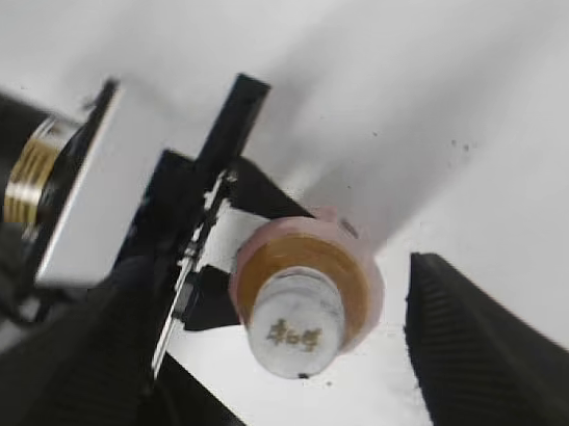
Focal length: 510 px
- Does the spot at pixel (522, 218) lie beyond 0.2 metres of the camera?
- yep
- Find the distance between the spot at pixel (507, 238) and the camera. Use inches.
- 14.1 inches
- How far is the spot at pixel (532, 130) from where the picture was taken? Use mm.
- 351 millimetres
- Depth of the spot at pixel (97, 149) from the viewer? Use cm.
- 17.1 centimetres
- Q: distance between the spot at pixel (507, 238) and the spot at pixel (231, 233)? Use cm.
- 19.7 centimetres
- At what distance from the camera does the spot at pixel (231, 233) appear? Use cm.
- 38.4 centimetres
